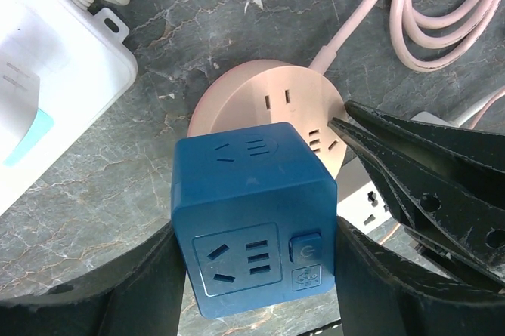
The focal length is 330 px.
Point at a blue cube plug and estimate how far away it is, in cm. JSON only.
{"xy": [254, 189], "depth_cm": 11.1}
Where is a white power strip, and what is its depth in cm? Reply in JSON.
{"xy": [60, 43], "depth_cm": 13.7}
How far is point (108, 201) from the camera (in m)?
0.213
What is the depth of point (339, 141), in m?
0.209
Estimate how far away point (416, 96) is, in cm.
25.2
